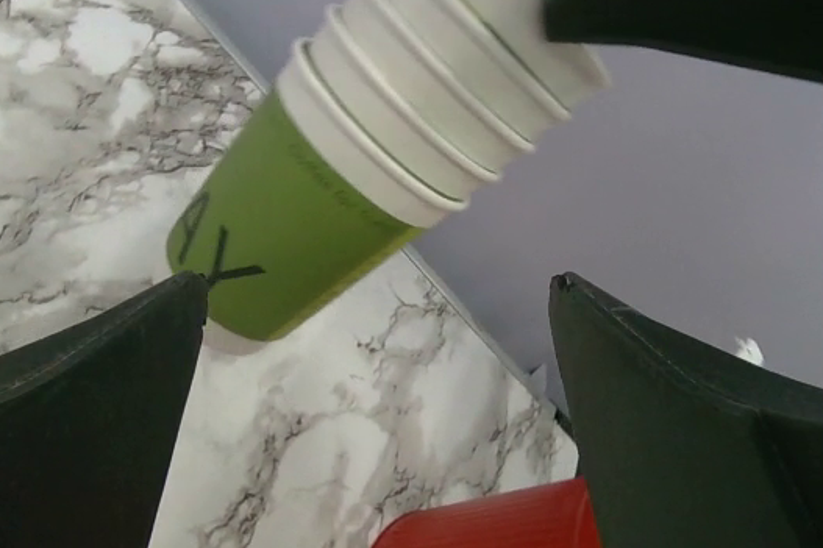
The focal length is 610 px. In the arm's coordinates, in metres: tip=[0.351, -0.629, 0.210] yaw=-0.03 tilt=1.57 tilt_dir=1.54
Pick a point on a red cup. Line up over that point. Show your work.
Red cup: pixel (533, 533)
Going straight down, the gripper lands at: (103, 464)
Offset right in the picture ≈ 0.143 m
Offset up in the picture ≈ -0.024 m
Picture right, in the arm's axes = (cos(yaw), sin(yaw)) = (cos(-0.03), sin(-0.03)) = (1.000, -0.030)
Picture up, in the arm's axes = (-sin(yaw), cos(yaw)) = (0.030, 1.000)
Move = offset right × picture right + offset up × picture up = 0.143 × (1.000, -0.030) + (-0.024) × (0.030, 1.000) = (0.142, -0.028) m
Target = tip + move = (0.351, -0.629) + (0.142, -0.028) = (0.493, -0.657) m
Length of the move = √(0.142² + (-0.028)²) = 0.145 m
Lined up before moving (within 0.02 m)? 0.145 ≥ 0.02, so no
